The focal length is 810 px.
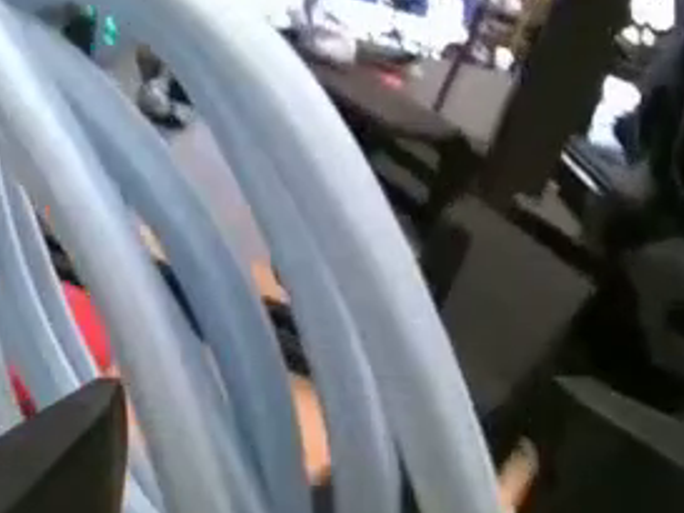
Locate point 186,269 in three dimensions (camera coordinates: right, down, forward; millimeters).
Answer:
(-18, 1, 90)

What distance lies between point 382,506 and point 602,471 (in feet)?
0.08

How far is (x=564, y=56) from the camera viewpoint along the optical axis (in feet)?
1.17

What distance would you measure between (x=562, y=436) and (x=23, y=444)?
0.214ft

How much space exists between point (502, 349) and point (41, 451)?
69 mm

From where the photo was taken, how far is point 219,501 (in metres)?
0.08

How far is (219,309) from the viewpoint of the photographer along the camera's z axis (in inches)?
3.55

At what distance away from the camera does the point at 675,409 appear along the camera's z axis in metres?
0.13

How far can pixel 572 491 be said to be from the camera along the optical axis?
0.336 feet

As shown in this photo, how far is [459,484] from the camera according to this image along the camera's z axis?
0.260ft

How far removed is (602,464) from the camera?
0.310 ft

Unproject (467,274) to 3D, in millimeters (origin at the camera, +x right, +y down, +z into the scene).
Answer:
(19, 3, 130)

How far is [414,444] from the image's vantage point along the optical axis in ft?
0.26

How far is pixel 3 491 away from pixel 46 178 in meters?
0.03

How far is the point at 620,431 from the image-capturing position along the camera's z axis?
9.1cm

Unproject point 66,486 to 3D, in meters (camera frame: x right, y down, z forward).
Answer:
(-0.028, 0.023, 0.080)
